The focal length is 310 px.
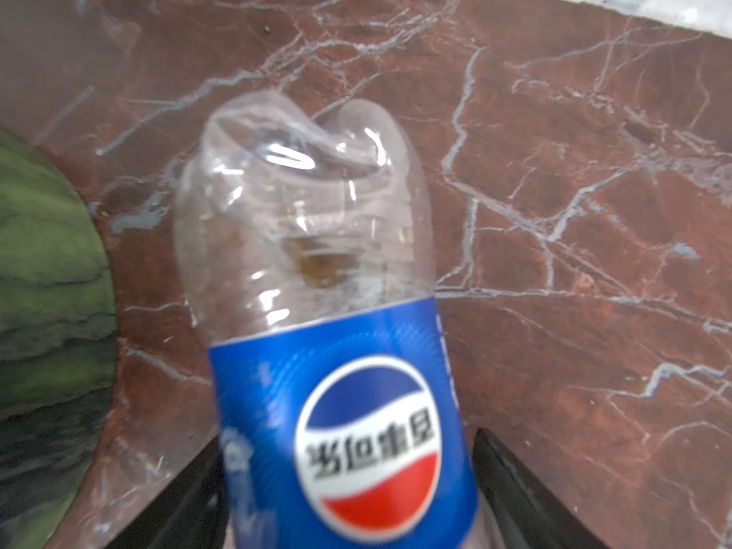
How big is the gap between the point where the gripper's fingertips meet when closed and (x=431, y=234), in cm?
7.4

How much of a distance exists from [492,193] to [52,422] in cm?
15.9

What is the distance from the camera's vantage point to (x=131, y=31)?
5.00 inches

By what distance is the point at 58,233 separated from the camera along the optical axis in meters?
0.095

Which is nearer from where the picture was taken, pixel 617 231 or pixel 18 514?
pixel 18 514

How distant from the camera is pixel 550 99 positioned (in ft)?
0.413

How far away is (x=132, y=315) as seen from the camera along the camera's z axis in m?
0.110

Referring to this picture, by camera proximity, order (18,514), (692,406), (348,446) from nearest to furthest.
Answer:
(348,446), (18,514), (692,406)

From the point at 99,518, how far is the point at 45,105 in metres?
0.150

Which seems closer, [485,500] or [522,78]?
[485,500]

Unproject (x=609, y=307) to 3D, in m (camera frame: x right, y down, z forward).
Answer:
(0.087, 0.011, 0.115)

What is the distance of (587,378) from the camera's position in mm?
111

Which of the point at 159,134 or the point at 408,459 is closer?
the point at 408,459

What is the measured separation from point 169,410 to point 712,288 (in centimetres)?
19.9

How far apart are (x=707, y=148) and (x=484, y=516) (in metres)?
0.151

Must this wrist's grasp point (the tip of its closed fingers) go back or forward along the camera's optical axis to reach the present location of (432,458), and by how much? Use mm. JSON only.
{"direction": "back", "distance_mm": 38}

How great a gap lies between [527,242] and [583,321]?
0.032 m

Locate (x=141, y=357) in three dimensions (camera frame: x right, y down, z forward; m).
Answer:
(-0.082, 0.028, 0.108)

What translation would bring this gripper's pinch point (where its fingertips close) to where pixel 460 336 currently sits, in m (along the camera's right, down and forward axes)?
(0.038, -0.030, 0.018)

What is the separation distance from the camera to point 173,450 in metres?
0.104

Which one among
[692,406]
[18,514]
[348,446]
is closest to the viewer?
[348,446]

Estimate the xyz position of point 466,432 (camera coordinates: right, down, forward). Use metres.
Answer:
(0.034, 0.051, 0.108)

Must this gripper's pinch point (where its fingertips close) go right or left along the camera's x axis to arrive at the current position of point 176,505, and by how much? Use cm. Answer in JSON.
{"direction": "left", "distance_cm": 3.6}

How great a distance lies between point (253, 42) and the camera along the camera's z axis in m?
0.127

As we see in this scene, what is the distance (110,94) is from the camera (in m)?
0.123

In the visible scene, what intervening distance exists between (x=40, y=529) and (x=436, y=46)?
0.689ft

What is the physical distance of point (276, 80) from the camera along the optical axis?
0.410 ft
